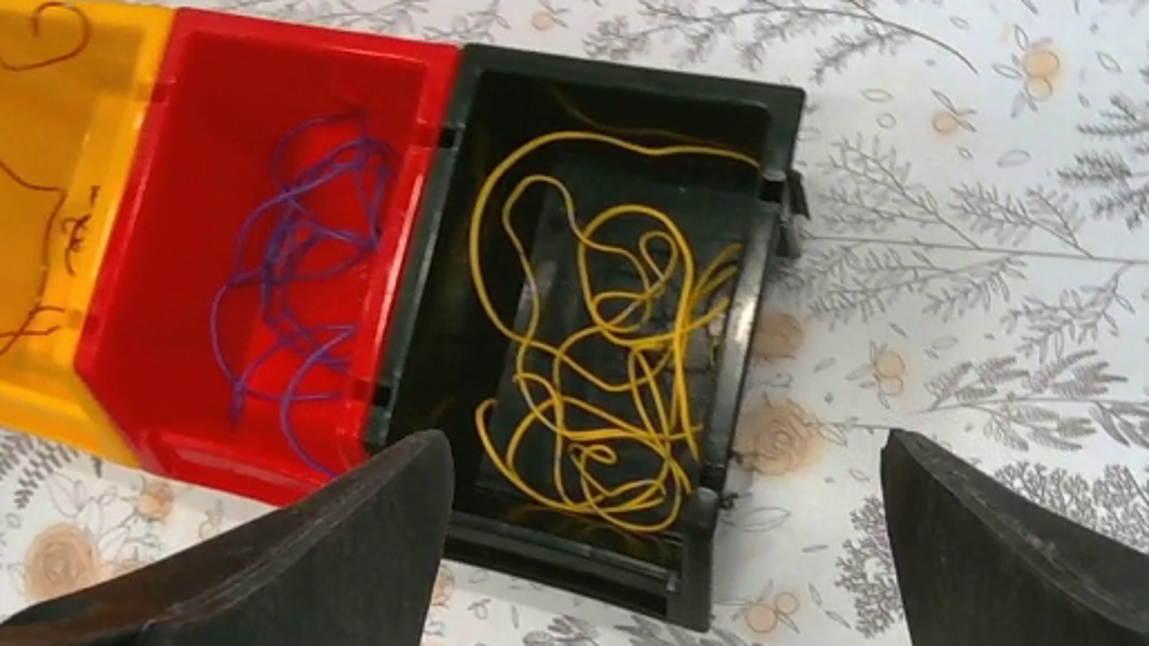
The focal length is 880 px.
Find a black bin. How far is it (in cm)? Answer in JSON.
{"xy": [445, 363], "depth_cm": 31.3}
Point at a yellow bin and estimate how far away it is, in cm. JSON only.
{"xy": [30, 150], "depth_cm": 39.8}
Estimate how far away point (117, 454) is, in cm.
35.5
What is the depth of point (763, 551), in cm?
33.3
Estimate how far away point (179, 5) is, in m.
0.43
